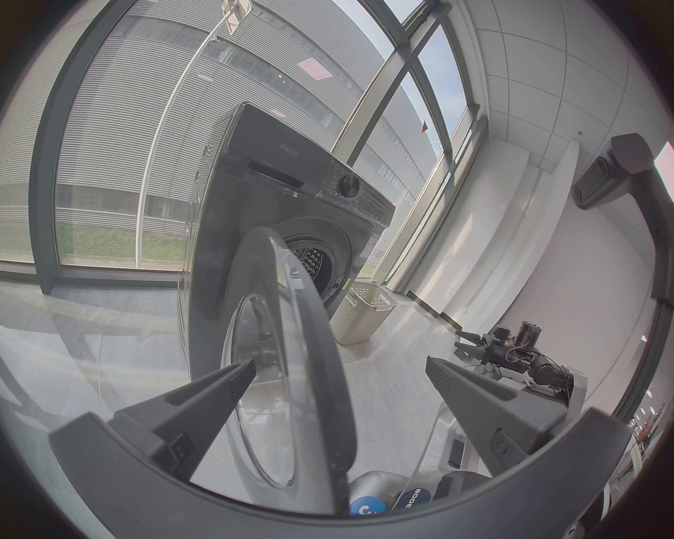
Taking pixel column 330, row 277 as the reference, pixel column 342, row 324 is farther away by 17.3 in.
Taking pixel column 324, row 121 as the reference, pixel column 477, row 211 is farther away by 49.4 in.
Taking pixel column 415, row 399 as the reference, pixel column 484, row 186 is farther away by 43.2 in.
